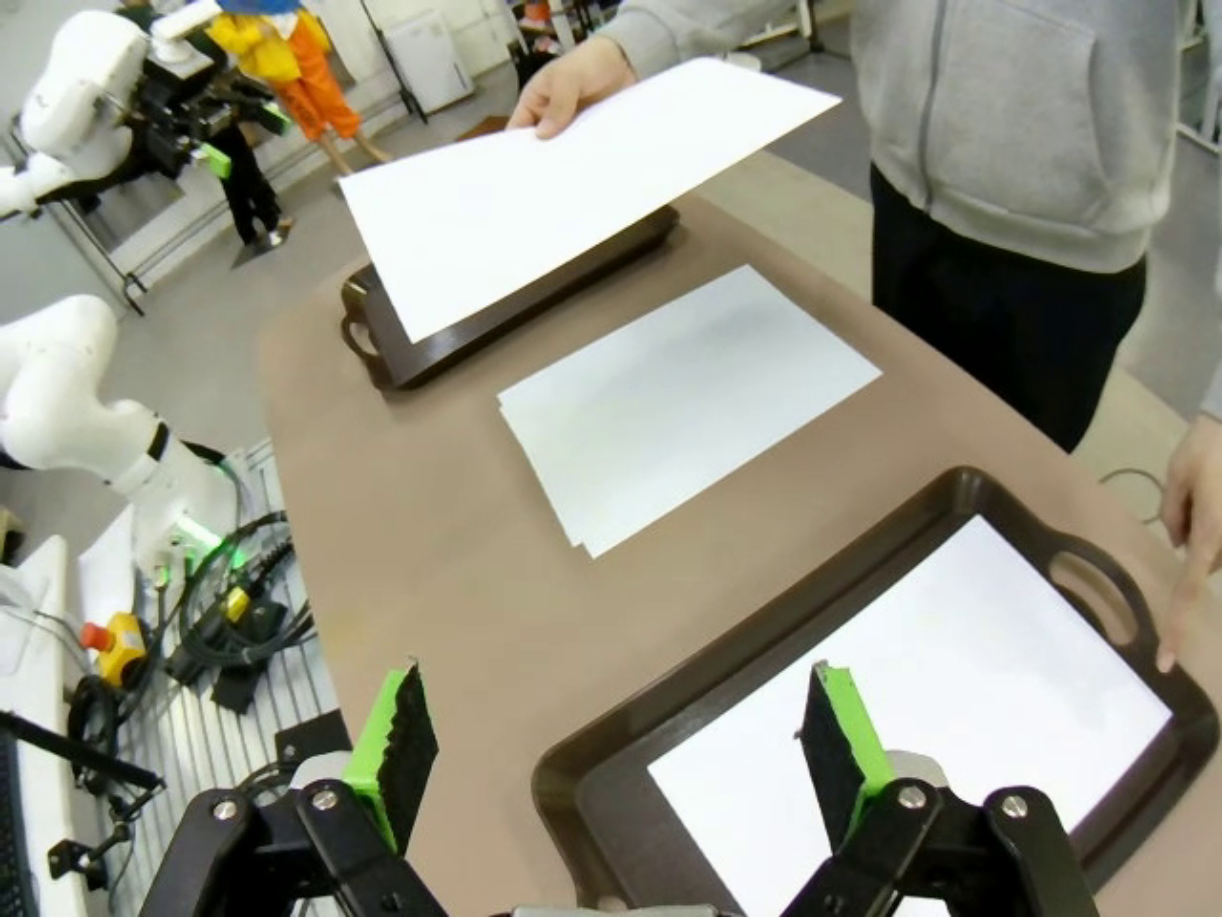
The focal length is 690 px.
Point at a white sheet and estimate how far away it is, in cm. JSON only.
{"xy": [646, 415], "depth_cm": 61.1}
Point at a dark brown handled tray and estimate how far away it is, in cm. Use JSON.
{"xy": [625, 849], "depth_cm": 39.7}
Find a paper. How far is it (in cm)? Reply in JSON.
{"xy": [468, 220], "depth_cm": 43.0}
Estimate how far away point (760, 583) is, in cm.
48.7
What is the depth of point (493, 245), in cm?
40.9
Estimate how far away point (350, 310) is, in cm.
81.4
